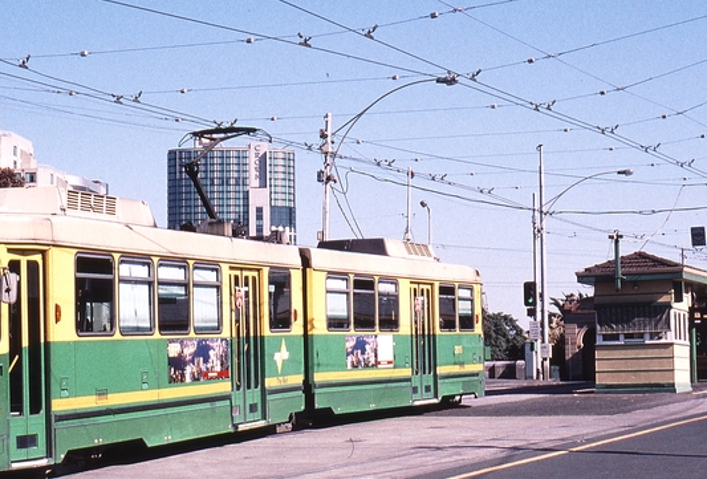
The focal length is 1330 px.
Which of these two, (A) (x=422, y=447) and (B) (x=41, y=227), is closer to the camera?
(B) (x=41, y=227)

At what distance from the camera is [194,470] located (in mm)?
16345

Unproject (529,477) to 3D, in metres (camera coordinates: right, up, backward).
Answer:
(1.90, -2.55, -14.25)

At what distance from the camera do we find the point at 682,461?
1567 cm

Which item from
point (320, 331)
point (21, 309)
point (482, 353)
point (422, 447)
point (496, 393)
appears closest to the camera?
point (21, 309)

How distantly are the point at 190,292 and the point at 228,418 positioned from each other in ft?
6.89

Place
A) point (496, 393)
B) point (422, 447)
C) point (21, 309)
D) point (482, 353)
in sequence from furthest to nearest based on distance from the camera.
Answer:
point (496, 393), point (482, 353), point (422, 447), point (21, 309)

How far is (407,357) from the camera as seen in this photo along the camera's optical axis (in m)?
25.5

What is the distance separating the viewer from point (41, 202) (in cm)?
1615

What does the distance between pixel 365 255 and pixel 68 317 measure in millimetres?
9485

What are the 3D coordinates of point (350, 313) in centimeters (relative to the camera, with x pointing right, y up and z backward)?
(-5, -131, -2337)

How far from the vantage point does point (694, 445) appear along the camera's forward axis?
58.6ft

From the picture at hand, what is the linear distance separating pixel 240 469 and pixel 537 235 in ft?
124

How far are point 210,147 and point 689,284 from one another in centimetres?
1751

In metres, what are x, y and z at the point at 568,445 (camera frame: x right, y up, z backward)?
(2.98, -2.85, -18.37)

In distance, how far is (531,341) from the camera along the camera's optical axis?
5540 centimetres

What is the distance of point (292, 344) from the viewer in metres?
21.2

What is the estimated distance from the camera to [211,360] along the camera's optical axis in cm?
1865

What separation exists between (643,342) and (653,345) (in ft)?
0.81

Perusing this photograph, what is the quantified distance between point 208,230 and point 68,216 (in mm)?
4713

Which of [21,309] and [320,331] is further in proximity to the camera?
[320,331]

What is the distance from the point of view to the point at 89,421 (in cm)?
1568

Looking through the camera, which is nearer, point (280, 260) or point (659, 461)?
point (659, 461)
